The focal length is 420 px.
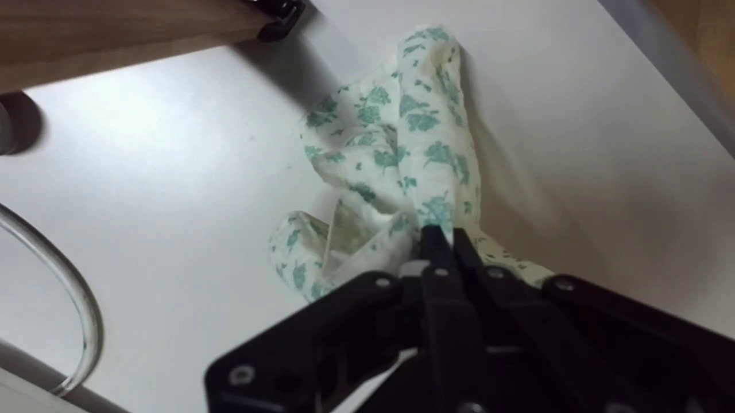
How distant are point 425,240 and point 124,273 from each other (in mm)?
233

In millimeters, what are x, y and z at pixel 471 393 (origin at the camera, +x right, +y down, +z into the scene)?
(17, 32, 72)

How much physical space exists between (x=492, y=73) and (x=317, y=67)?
0.387 ft

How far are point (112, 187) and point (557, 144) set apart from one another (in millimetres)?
304

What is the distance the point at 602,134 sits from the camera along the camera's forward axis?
0.987 feet

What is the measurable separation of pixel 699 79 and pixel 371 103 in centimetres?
23.7

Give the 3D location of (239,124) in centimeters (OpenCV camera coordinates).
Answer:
(-8.6, -5.5, 27.6)

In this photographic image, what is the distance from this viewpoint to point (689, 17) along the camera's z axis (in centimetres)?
29.1

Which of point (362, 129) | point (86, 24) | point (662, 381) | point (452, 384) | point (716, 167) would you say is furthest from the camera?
point (716, 167)

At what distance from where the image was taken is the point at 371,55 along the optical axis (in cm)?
27.6

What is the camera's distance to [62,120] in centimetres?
26.5

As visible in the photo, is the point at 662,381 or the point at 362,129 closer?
the point at 662,381

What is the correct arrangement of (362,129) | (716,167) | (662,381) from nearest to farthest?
(662,381) < (362,129) < (716,167)

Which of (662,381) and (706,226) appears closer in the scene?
(662,381)

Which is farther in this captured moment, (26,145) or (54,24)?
(26,145)

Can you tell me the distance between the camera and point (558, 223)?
0.312 meters

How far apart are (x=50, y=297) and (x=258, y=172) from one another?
166 millimetres

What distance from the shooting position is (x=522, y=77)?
0.287 metres

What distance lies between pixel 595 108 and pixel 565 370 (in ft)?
0.878

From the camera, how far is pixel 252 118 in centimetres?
27.6

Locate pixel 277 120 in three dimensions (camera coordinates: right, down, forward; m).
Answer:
(-0.061, -0.058, 0.278)

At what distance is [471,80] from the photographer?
28.5cm

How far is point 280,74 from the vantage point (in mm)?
272
